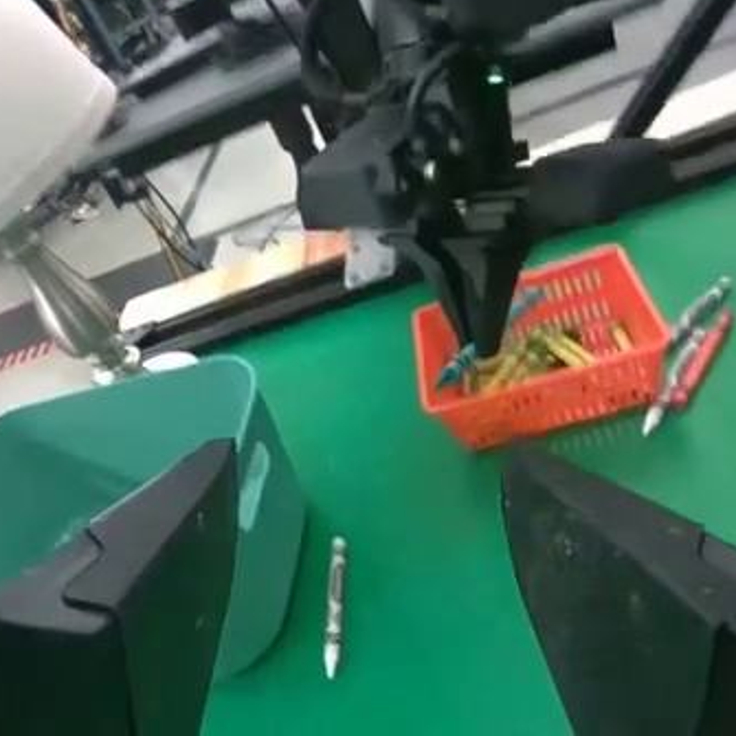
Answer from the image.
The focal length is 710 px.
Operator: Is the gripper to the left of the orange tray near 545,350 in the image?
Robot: Yep
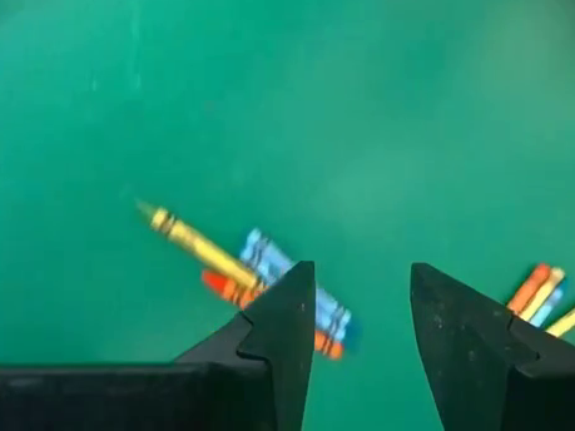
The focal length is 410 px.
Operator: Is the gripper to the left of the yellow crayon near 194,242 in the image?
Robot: Nope
